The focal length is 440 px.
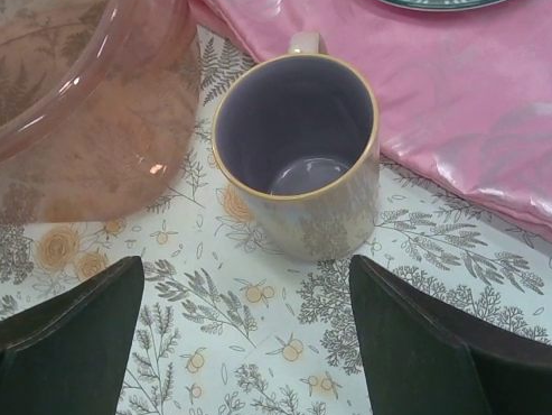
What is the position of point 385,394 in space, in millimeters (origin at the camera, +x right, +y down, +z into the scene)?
(27, 47, 111)

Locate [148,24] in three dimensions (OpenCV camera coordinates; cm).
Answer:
(-8.6, -12.3, 29.0)

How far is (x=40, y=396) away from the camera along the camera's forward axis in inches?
2.95

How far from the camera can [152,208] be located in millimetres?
359

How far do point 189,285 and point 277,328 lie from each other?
74mm

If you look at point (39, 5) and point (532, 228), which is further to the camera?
point (39, 5)

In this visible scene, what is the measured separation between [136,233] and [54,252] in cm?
7.7

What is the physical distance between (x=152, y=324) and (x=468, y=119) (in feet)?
0.89

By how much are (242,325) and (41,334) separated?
236mm

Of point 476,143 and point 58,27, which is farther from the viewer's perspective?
point 58,27

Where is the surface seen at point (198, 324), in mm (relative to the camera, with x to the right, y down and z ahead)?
(-56, 84, 313)

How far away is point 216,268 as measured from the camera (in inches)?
12.85

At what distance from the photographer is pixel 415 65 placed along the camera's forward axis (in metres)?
0.35

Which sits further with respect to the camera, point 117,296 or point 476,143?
point 476,143

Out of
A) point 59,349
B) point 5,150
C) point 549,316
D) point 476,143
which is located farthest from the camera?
point 476,143

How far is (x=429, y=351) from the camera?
85 mm

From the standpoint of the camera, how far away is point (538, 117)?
0.32 meters

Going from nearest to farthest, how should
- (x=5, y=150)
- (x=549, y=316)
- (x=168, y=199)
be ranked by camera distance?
(x=5, y=150) → (x=549, y=316) → (x=168, y=199)

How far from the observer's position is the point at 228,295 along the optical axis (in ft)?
1.04

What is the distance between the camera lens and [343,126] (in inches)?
10.71

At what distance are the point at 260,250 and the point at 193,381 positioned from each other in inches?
4.04

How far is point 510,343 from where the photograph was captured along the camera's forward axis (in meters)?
0.08

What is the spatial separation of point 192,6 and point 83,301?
0.39 meters
